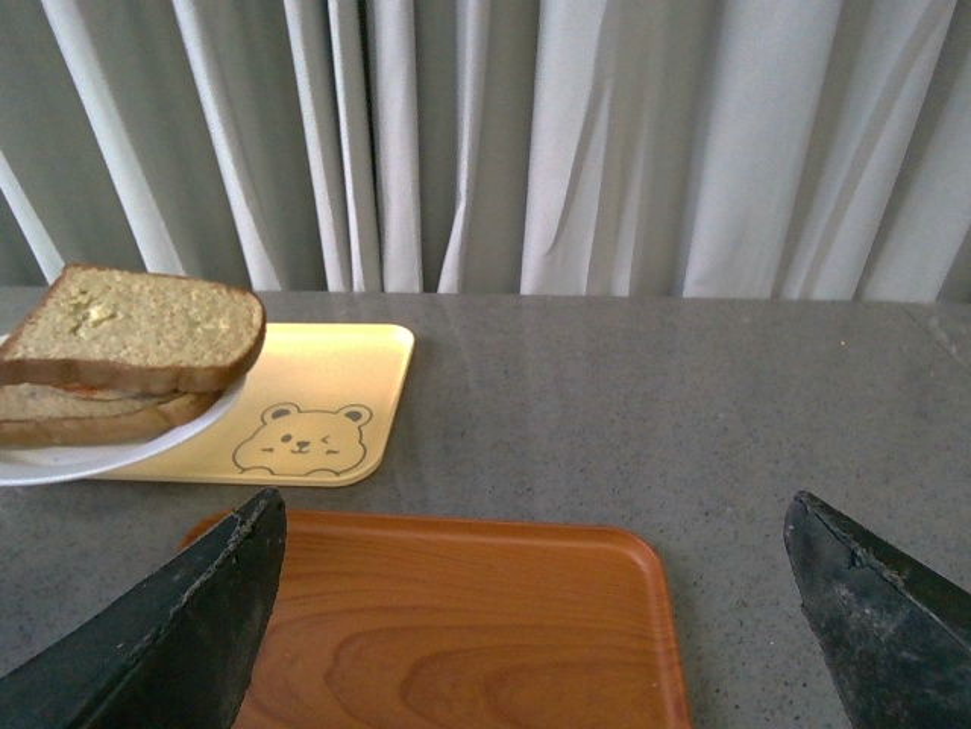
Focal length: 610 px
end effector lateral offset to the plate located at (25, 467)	left by 286 mm
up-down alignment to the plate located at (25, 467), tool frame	down by 161 mm
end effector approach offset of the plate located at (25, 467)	206 mm
